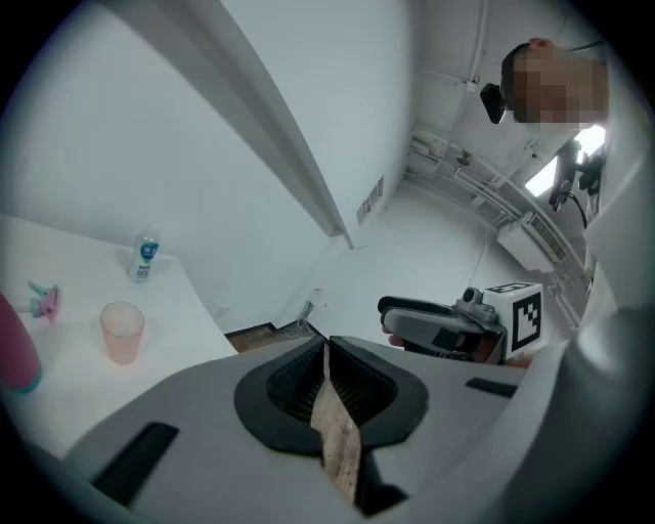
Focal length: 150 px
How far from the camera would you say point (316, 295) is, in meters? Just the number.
2.16
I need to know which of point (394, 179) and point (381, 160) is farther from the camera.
point (394, 179)
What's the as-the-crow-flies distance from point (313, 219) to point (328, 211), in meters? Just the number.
0.19
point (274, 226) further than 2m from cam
no
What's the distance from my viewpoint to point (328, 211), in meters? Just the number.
1.36
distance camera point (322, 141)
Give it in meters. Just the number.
0.63
